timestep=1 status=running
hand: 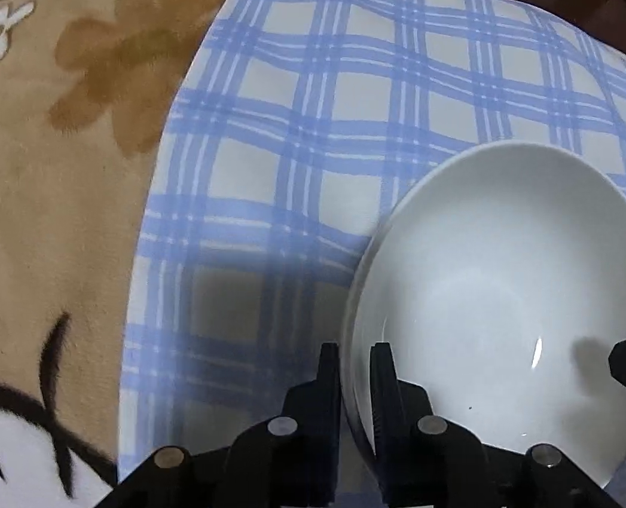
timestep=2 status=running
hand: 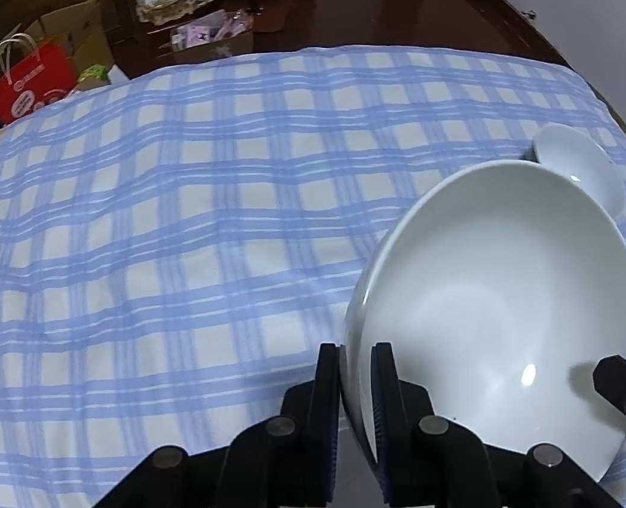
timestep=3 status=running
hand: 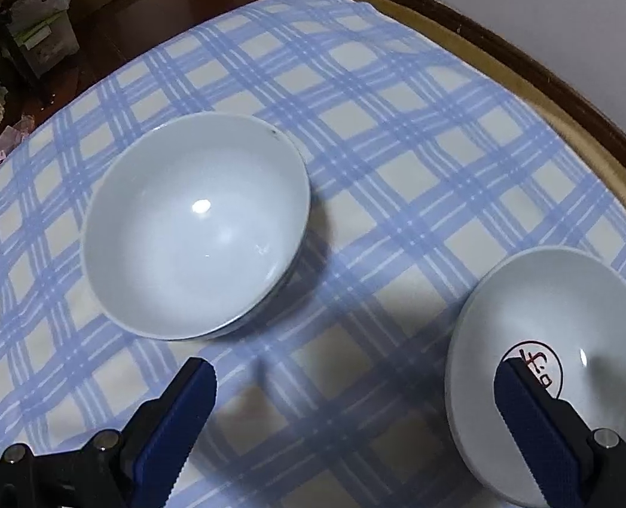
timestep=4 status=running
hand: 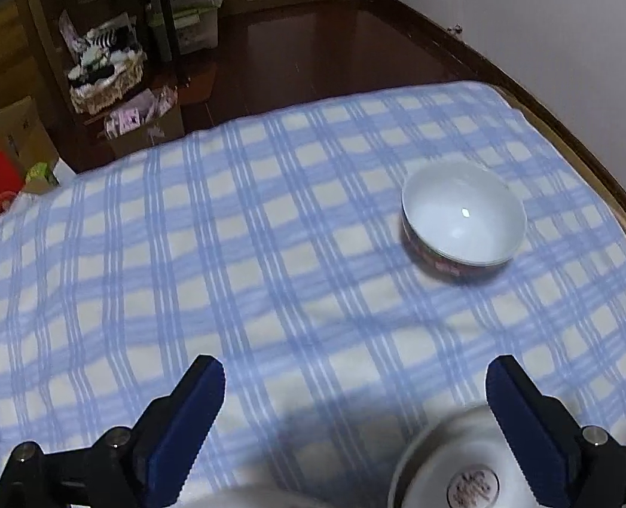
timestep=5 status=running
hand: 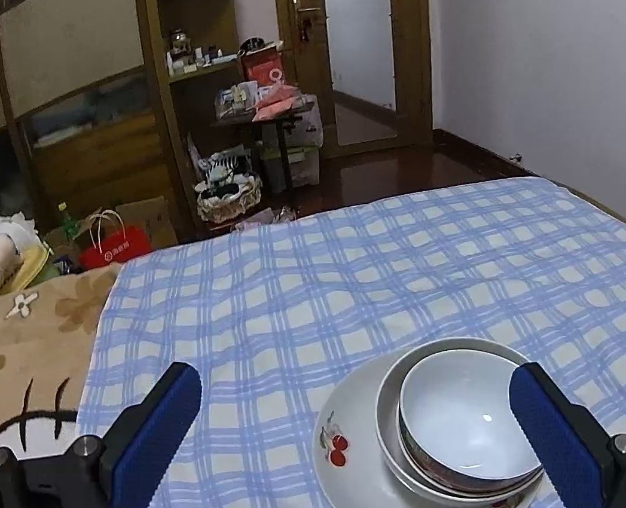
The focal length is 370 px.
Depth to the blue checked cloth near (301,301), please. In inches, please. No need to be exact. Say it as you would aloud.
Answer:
Seventeen inches
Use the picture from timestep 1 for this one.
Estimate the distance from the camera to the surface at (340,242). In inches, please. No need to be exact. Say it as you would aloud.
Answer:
Six inches
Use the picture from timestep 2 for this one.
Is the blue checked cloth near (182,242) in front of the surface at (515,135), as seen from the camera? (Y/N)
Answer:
Y
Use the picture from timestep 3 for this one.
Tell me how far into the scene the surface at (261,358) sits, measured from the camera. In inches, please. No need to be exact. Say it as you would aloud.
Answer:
Seven inches
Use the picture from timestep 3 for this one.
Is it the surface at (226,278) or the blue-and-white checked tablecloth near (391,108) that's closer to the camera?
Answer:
The surface at (226,278)
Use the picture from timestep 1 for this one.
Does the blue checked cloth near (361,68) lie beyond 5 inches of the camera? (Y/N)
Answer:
Y
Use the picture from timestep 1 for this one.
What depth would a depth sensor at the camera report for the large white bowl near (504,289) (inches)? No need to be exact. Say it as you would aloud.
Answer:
Six inches
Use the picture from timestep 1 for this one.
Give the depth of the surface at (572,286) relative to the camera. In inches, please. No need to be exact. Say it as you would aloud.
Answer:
Five inches
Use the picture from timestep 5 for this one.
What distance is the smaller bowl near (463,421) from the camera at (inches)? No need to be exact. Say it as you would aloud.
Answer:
Nine inches
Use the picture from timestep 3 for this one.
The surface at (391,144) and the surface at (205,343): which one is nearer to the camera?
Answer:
The surface at (205,343)
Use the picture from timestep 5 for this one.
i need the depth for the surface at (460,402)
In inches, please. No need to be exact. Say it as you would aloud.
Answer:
Nine inches
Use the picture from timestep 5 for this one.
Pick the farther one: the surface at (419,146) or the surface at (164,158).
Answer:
The surface at (419,146)
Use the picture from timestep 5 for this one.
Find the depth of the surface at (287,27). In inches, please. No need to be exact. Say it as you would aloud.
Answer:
Sixty-eight inches
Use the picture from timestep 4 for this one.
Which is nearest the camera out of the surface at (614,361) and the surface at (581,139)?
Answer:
The surface at (614,361)
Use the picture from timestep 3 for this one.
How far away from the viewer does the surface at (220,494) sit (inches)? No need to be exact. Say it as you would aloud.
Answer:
Six inches
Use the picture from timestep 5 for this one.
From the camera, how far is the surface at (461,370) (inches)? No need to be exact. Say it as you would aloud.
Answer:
Ten inches
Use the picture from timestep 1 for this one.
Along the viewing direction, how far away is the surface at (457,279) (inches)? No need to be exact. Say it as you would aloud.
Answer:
Six inches
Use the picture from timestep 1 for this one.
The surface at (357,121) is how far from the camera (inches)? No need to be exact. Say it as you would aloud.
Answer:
Seven inches
